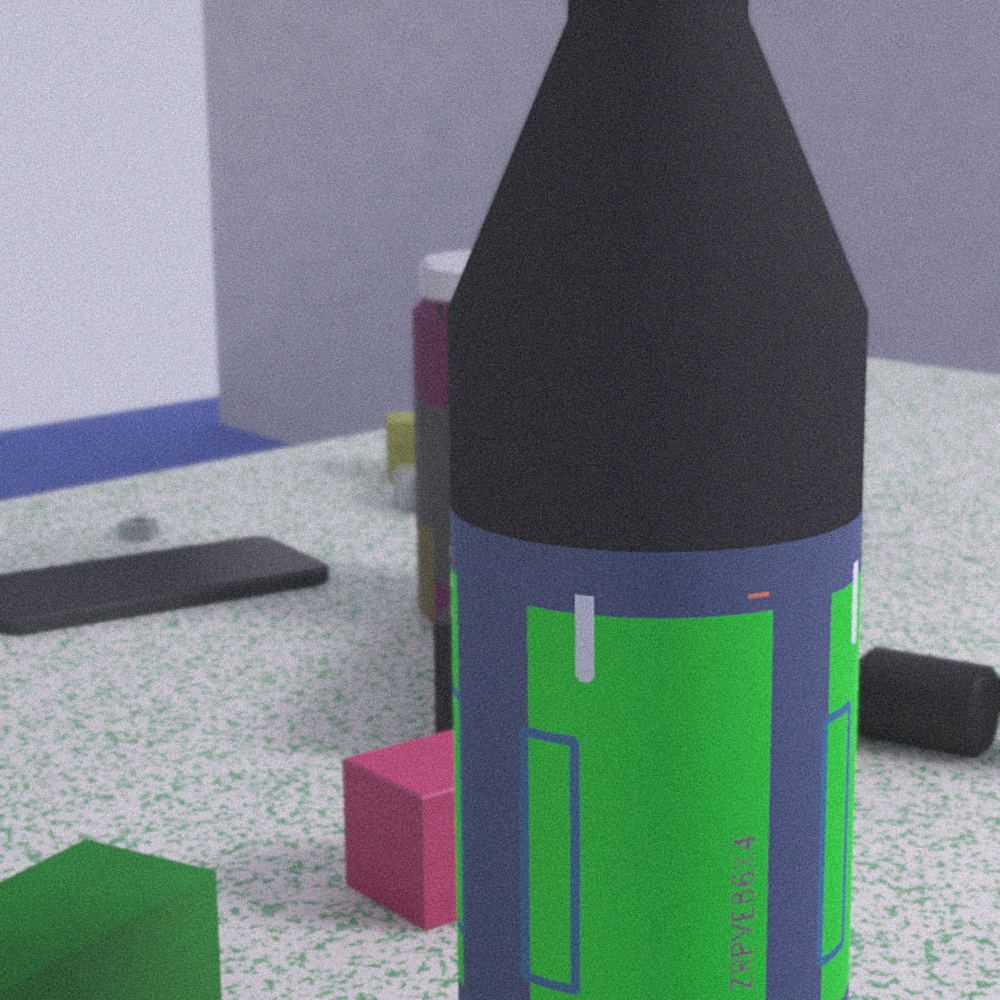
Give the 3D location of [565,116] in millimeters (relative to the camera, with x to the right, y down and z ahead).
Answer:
(11, -65, 351)

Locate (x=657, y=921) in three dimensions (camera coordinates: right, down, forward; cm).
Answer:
(2.8, 7.4, 36.0)

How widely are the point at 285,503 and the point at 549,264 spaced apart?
2.324ft

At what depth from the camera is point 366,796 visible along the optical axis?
563mm

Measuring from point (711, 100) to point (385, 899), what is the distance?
288mm

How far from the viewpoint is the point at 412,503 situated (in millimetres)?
1018

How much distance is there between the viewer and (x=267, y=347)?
565.2cm

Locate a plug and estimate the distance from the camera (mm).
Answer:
[928,701], 670 mm

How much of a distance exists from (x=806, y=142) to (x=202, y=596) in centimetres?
321.3

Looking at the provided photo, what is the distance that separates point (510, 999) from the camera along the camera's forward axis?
0.376 m

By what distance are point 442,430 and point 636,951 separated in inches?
17.55

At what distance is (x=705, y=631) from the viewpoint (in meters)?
0.348

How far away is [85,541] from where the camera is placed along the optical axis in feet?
3.184

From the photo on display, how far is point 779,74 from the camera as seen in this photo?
3940 millimetres

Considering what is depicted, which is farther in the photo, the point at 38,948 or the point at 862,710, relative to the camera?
the point at 862,710

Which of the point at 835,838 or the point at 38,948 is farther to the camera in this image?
the point at 38,948

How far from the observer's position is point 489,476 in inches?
14.07

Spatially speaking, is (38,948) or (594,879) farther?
(38,948)
